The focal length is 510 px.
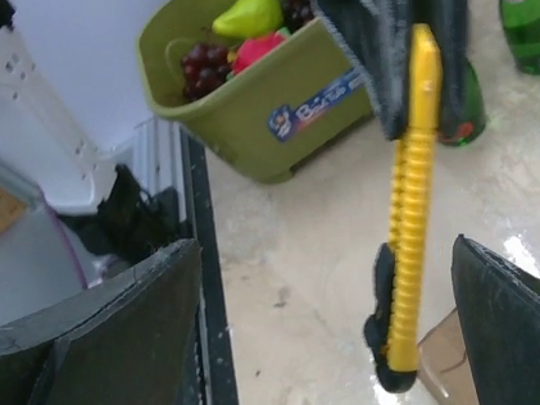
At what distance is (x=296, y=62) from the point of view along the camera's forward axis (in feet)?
1.612

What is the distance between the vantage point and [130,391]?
0.334 feet

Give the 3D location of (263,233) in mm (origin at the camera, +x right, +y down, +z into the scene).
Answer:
(-6, 36, 594)

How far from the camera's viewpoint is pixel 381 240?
500 mm

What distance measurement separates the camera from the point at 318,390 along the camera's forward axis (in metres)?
0.452

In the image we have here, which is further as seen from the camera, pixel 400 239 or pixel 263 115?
pixel 263 115

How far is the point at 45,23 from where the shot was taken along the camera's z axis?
2.394 feet

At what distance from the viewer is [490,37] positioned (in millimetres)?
565

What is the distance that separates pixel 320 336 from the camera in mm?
481

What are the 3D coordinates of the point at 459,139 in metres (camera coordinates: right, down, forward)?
(0.194, -0.065, 0.497)

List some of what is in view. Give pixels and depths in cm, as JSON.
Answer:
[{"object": "knife", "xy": [411, 194], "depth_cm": 14.4}]

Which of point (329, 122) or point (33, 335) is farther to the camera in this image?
point (329, 122)

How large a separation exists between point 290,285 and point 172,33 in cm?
38.3

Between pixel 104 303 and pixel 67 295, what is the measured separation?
67.7 cm

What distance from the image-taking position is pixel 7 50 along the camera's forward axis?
0.410 meters

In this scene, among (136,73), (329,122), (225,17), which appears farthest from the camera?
(136,73)

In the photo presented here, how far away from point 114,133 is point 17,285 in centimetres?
27.8

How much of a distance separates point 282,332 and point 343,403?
9.8 centimetres
